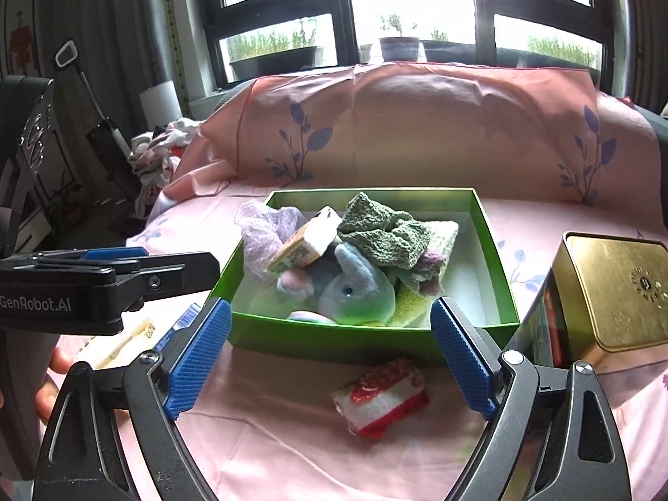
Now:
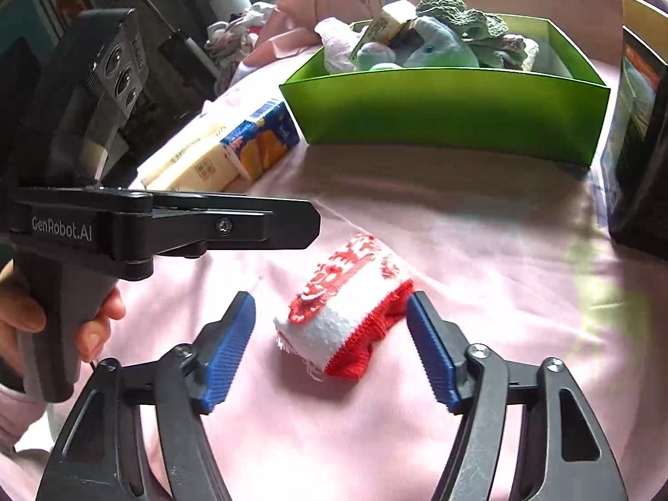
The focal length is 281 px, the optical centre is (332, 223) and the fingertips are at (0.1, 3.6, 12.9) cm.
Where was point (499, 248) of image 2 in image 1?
[401, 461]
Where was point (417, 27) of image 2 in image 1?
[338, 257]
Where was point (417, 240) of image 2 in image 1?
[337, 460]
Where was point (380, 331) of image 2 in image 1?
out of view
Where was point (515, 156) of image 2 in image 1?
[421, 370]
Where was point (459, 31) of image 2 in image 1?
[380, 264]
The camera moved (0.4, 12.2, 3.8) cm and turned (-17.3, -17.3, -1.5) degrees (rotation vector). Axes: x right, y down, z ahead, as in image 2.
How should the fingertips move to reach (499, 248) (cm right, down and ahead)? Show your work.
Same point in image 1: (401, 461)
Lens distortion: too large to triangulate
Estimated depth: about 14.2 cm
Right of the camera: about 9.7 cm
Down from the camera: about 1.5 cm
From the fingertips = (right, down, depth) - fingertips = (9.7, 1.5, 14.2) - (0.1, 3.6, 12.9) = (9.6, -2.1, 1.3) cm
Would the fingertips close on that exact spot? no
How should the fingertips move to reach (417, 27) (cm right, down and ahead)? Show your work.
Same point in image 1: (338, 257)
Lens distortion: too large to triangulate
Estimated depth: about 18.3 cm
Right of the camera: about 7.1 cm
Down from the camera: about -16.2 cm
From the fingertips = (right, down, depth) - fingertips = (7.1, -16.2, 18.3) - (0.1, 3.6, 12.9) = (7.0, -19.8, 5.4) cm
Would the fingertips close on that exact spot? no
